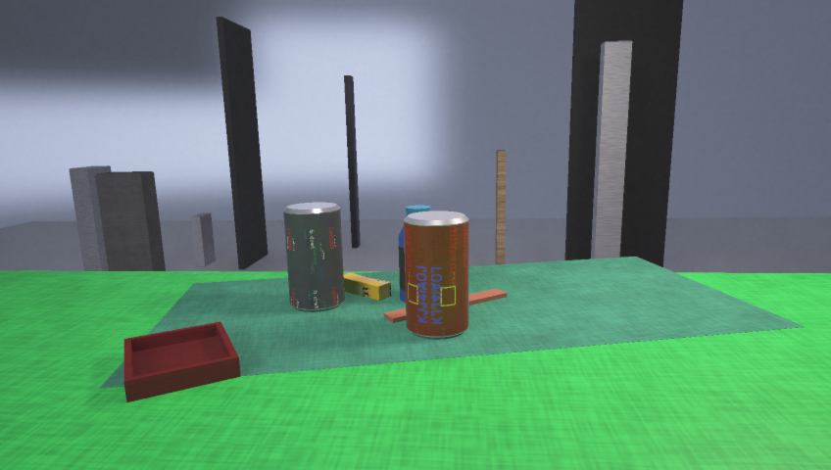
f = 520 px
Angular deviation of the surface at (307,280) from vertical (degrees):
0°
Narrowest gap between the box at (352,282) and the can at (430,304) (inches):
3.3 in
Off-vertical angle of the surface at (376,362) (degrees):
89°
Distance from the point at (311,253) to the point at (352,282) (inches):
3.8 in
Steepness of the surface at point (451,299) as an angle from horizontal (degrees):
90°
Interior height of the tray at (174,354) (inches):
0.5 in
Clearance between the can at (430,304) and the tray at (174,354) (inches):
6.7 in
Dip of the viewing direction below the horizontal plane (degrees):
11°
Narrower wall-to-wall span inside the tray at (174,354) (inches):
3.0 in
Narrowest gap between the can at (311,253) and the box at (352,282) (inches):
0.8 in
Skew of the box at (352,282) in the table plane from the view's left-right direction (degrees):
40°
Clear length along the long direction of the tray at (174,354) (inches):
3.5 in
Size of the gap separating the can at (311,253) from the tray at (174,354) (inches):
3.8 in
